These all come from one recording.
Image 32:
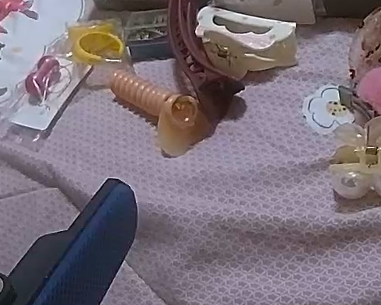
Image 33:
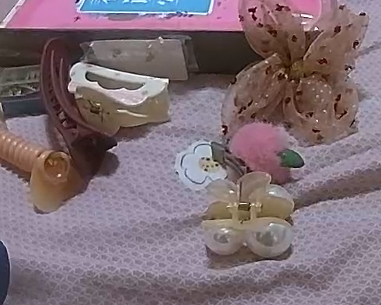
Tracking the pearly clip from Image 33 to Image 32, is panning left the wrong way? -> Yes.
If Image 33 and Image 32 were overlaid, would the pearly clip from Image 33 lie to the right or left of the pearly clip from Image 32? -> Left.
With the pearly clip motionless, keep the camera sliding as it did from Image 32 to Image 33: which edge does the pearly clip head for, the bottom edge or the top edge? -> The bottom edge.
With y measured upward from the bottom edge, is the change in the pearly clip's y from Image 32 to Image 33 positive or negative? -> Negative.
